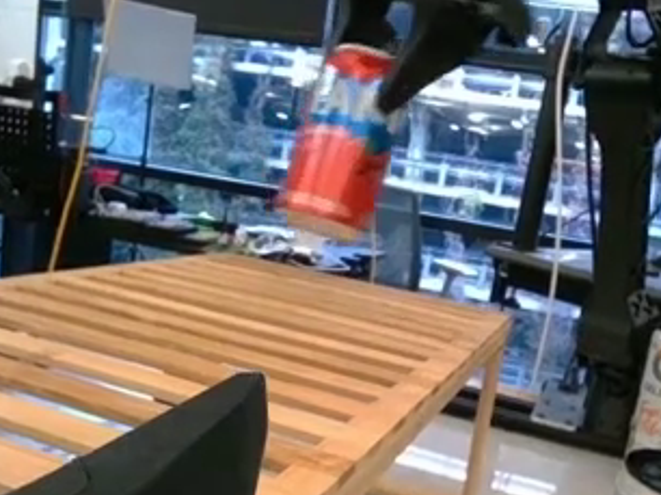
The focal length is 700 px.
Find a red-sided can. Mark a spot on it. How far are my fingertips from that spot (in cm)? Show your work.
Where the fingertips would meet: pixel (479, 402), depth ≈ 11.0 cm
Red-sided can: pixel (338, 165), depth ≈ 44.4 cm
Ahead = object depth - fingertip depth = 44.4 - 11.0 = 33.4 cm
Right of the fingertips ≈ -5.9 cm
Down from the fingertips ≈ -9.2 cm
Straight-line distance = sqrt(ahead^2 + right^2 + down^2) = sqrt(33.4^2 + (-5.9)^2 + (-9.2)^2) = 35.1 cm
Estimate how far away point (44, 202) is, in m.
2.411
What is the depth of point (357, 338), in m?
0.380
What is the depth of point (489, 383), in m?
0.533
